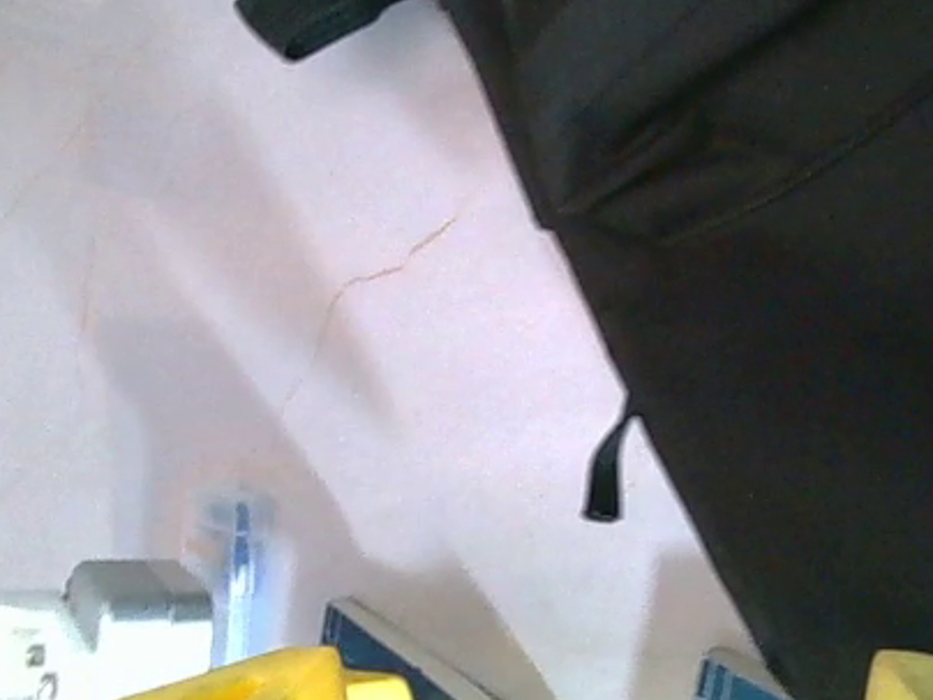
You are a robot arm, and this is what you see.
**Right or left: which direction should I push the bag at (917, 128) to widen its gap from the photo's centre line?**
right

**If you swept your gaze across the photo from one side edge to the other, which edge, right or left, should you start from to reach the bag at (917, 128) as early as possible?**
right

